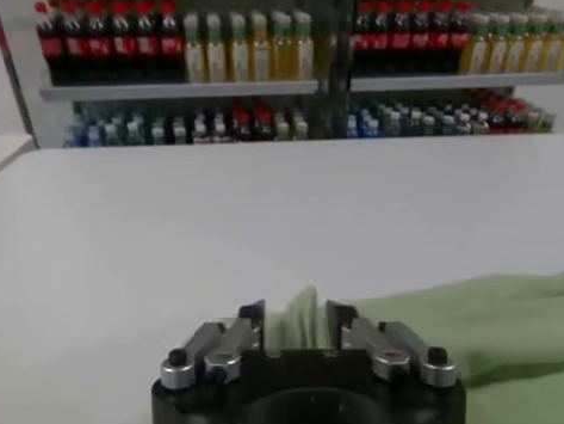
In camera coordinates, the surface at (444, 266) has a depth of 13.3 inches.
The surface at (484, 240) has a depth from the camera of 14.9 inches.
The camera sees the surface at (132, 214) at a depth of 15.7 inches.
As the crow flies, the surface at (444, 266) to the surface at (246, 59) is 44.7 inches.
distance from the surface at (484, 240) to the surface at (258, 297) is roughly 9.0 inches
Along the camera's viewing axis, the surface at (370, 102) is 65.8 inches out.
